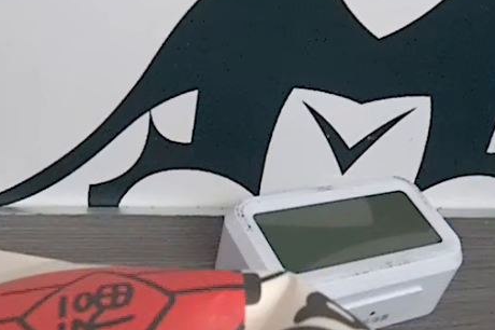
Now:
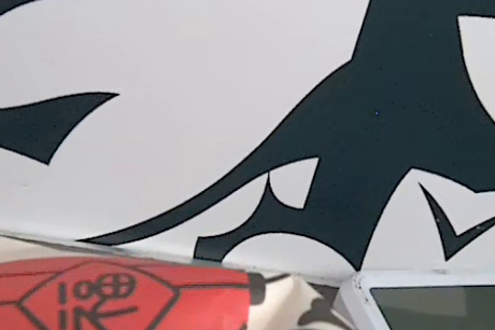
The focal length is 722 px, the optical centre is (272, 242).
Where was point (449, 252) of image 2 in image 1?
[343, 167]
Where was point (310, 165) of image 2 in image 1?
[191, 98]
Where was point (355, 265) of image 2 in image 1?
[253, 192]
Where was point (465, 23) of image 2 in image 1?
out of view
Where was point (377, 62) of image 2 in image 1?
out of view
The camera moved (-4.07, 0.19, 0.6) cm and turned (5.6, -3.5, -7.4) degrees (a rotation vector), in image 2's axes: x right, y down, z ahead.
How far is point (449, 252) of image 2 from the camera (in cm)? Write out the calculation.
Same point in image 1: (343, 167)
Lens distortion: small, but non-square pixels can throw off triangulation
Depth by eye ≈ 52.5 cm
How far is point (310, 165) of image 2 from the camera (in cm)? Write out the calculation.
Same point in image 1: (191, 98)
Lens distortion: small, but non-square pixels can throw off triangulation
Depth by eye ≈ 47.0 cm
